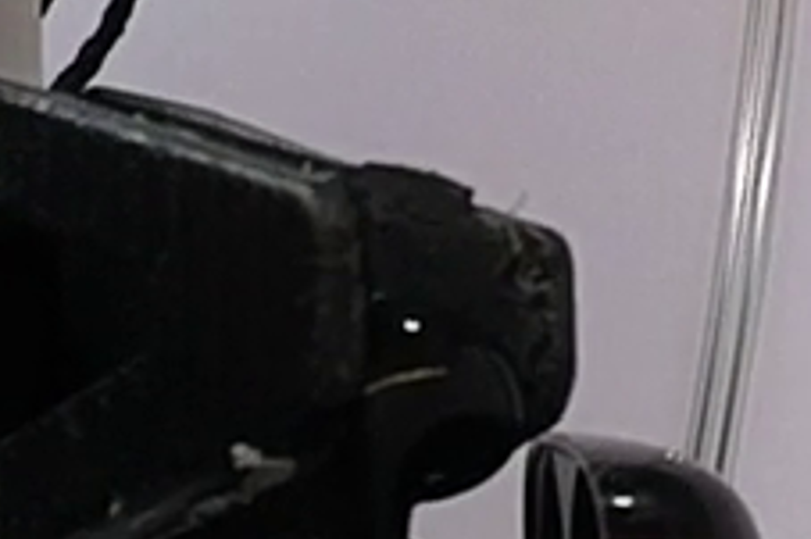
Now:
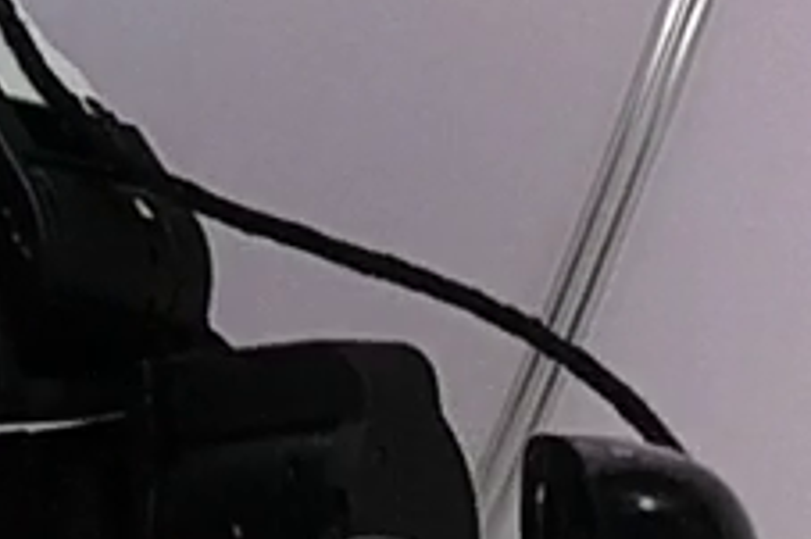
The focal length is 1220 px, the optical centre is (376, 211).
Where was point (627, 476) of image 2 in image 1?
on the gripper
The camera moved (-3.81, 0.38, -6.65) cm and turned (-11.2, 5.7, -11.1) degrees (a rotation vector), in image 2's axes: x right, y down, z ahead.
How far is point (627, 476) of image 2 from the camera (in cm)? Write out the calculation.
Same point in image 1: it moves with the camera, so can't triangulate
Depth ≈ 7.4 cm
